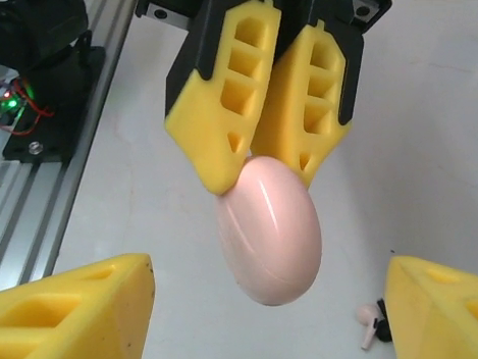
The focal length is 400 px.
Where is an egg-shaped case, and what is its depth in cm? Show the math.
Pixel: (269, 238)
Edge pixels: (246, 162), (292, 299)
Size in pixels = √((292 - 246)² + (299 - 162)²) = 145 px
Physical size ≈ 4.2 cm
Depth = focal length · physical size / size in pixels = 400 · 4.2 / 145 = 11.6 cm
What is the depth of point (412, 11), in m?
0.656
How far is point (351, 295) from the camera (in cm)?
32.7
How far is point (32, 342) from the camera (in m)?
0.057
